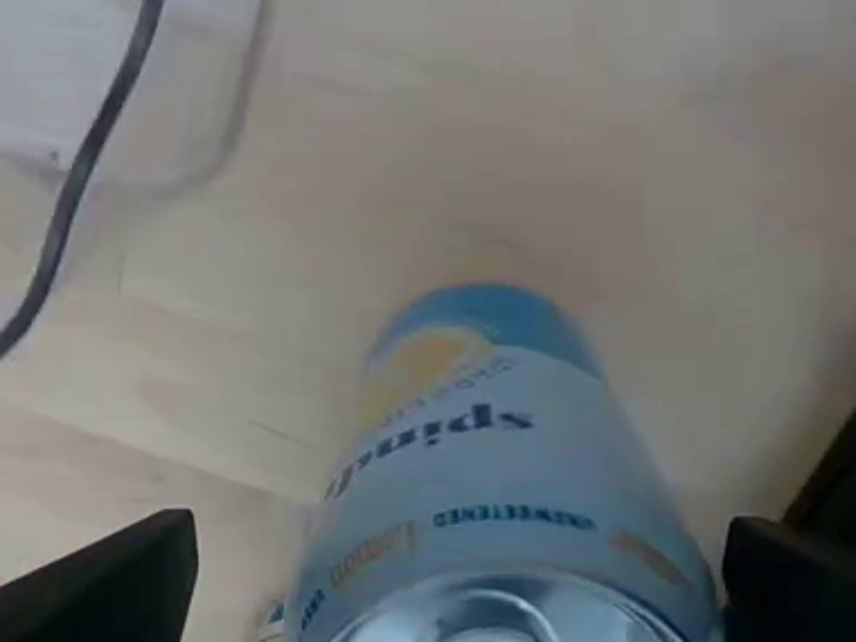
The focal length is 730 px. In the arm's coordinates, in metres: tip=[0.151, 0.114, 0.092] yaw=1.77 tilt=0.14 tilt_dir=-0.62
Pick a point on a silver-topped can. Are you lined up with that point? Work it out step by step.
Silver-topped can: at (494, 598)
Spot straight below the gripper: (468, 533)
Offset right in the image ≈ 0.004 m
Offset up in the image ≈ 0.002 m
Image right, in the arm's axes = (cos(yaw), sin(yaw)) = (cos(1.77), sin(1.77)) = (-0.198, 0.980)
Image up, in the arm's axes = (-sin(yaw), cos(yaw)) = (-0.980, -0.198)
Move = offset right · image right + offset up · image up = 0.004 · (-0.198, 0.980) + 0.002 · (-0.980, -0.198) = (-0.003, 0.004) m
New position = tip + move = (0.151, 0.114) + (-0.003, 0.004) = (0.148, 0.118) m
Length of the move = √((-0.003)² + 0.004²) = 0.005 m
Lined up (within 0.02 m)? 0.005 < 0.02, so yes
